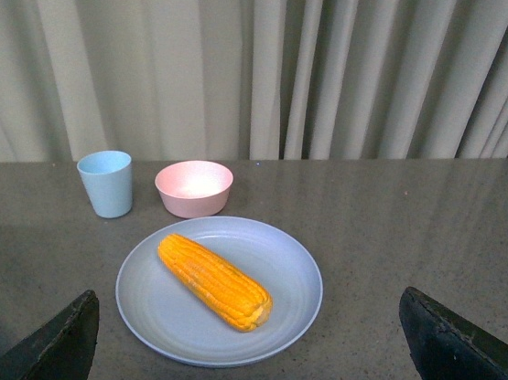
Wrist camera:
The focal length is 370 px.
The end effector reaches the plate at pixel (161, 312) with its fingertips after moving 6.8 centimetres left, 21.0 centimetres down and 20.5 centimetres forward.
